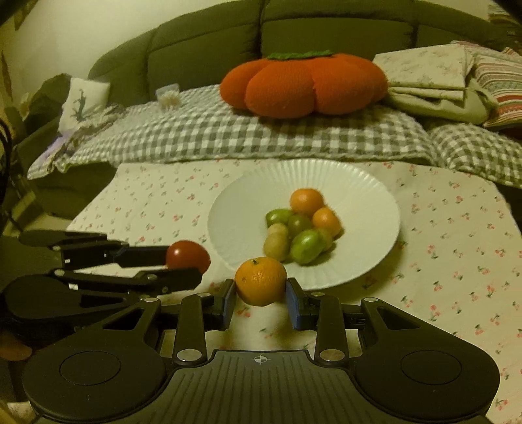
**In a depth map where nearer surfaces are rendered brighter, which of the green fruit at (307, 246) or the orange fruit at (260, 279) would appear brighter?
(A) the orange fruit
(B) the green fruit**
(A)

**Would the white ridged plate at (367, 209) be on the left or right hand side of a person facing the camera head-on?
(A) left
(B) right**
(A)

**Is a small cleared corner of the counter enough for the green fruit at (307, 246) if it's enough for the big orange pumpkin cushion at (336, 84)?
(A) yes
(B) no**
(A)

